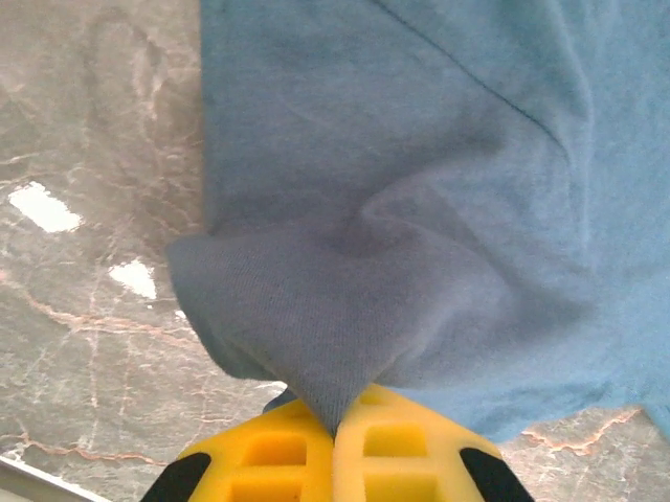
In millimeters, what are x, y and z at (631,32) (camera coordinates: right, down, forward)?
(99, -72, 134)

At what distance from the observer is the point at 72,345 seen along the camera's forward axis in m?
0.124

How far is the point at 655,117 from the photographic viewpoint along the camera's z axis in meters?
0.145

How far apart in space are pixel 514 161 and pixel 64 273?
143mm

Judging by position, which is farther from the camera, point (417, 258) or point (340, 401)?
point (417, 258)

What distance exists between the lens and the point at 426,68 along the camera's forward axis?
0.404 ft

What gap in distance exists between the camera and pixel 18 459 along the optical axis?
130 millimetres

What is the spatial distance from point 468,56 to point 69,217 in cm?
12.5

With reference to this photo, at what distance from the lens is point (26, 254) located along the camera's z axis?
11.3 centimetres

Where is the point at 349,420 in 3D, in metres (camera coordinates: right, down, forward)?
(0.003, 0.030, 0.074)

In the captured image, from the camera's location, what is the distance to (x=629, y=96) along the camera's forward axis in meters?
0.141

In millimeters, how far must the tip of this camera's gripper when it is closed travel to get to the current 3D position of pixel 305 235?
50

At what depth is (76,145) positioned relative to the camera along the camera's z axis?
0.108 metres

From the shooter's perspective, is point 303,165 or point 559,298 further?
point 559,298

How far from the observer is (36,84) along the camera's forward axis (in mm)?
102

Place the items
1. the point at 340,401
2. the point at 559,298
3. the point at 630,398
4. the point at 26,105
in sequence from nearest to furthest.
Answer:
the point at 340,401 → the point at 26,105 → the point at 559,298 → the point at 630,398

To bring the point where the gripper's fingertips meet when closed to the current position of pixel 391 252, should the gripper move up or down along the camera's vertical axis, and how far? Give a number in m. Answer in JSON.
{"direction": "up", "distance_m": 0.035}

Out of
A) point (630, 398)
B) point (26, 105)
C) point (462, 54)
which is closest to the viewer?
point (26, 105)

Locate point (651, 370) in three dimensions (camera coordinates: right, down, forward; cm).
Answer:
(14.3, 5.3, 18.1)

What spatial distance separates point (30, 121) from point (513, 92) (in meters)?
0.139

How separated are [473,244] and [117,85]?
11.8 centimetres

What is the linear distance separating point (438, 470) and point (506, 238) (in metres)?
0.103

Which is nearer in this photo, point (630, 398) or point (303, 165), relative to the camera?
point (303, 165)

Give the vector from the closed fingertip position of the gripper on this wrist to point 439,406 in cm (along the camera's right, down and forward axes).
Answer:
(4.1, 2.5, 6.4)

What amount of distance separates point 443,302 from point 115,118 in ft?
0.359

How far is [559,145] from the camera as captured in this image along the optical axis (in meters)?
0.138

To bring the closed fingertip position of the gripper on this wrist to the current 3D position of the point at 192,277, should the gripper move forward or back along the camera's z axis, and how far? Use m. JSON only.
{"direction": "forward", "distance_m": 0.019}
